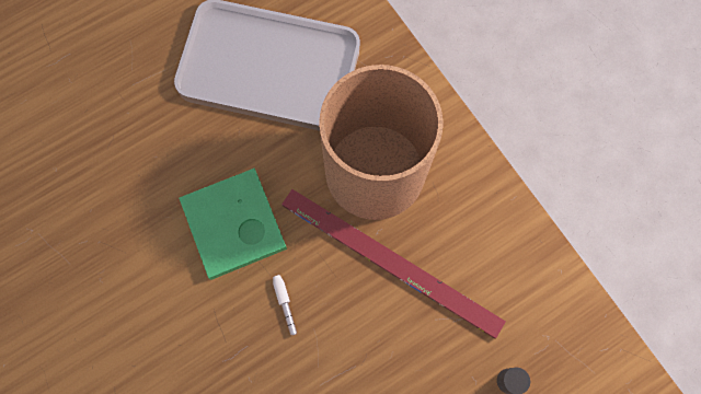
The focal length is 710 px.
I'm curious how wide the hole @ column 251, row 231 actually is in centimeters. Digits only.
2.5
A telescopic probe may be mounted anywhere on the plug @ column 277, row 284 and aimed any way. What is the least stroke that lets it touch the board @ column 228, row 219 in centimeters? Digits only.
2.1
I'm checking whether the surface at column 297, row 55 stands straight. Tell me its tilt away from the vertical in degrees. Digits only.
90
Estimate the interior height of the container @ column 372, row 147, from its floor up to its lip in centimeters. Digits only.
12.9
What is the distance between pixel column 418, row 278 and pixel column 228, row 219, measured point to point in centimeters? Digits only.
18.5
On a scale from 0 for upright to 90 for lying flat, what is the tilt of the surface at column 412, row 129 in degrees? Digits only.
0
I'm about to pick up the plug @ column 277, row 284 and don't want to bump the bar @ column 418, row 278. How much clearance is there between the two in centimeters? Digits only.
5.7
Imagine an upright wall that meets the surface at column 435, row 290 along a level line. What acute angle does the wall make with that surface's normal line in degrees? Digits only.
1
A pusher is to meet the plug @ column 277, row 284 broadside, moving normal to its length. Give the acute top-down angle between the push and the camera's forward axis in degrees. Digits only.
72
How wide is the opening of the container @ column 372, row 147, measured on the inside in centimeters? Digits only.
9.0
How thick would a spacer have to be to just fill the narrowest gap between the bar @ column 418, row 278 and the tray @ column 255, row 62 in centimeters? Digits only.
6.6
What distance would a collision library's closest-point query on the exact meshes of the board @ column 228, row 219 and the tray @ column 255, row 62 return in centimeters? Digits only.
5.5
